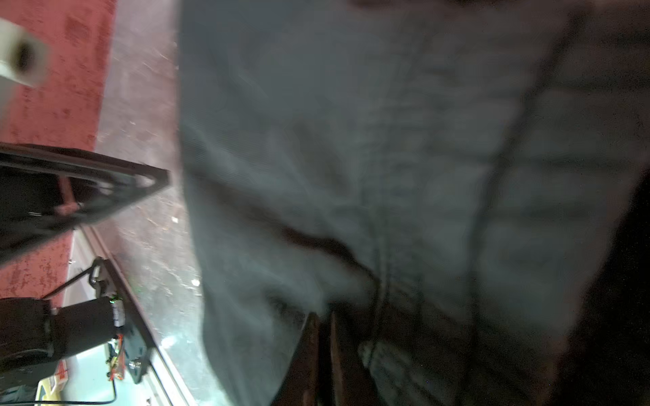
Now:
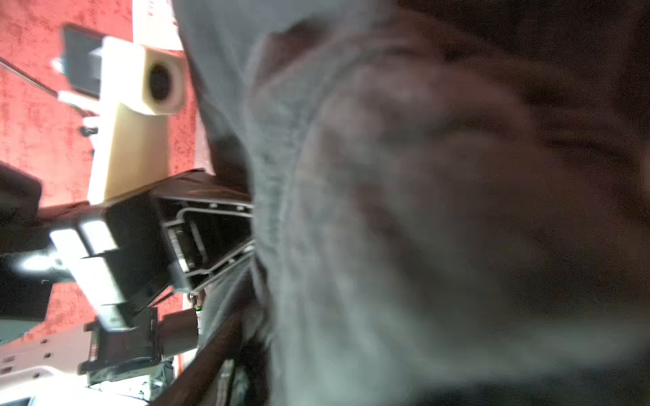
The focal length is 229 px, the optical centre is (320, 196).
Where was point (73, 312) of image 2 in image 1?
out of view
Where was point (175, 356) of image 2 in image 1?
[80, 355]
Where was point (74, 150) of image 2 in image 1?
out of view
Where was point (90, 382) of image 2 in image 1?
out of view
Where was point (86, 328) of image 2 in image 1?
out of view
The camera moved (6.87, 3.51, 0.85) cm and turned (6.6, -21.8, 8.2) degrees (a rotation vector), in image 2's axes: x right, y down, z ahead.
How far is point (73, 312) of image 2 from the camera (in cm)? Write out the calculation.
In image 1: out of view, so can't triangulate
Depth by eye ≈ 52.4 cm
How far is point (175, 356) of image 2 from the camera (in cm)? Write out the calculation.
In image 1: (80, 355)
Lens distortion: small, but non-square pixels can throw off triangulation
Depth by eye ≈ 34.1 cm
